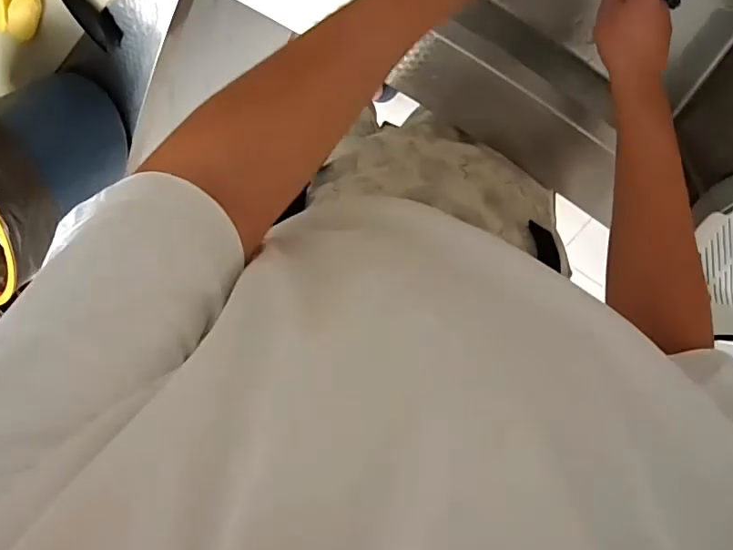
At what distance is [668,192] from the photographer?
1.443 feet

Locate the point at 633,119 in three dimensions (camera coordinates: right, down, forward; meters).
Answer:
(0.238, -0.138, 0.449)

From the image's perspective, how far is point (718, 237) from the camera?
0.592 metres

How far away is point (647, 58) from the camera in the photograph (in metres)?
0.433

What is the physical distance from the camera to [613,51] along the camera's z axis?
451 millimetres

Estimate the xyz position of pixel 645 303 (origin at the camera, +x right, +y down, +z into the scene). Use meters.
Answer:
(0.236, 0.026, 0.436)

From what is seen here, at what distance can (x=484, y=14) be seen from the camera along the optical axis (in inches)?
26.84

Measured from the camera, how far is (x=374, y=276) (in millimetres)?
333

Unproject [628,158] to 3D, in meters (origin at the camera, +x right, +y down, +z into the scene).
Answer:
(0.236, -0.105, 0.460)

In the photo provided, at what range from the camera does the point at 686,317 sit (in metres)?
0.423

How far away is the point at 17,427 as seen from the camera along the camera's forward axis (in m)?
0.175

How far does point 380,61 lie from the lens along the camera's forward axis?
378 mm
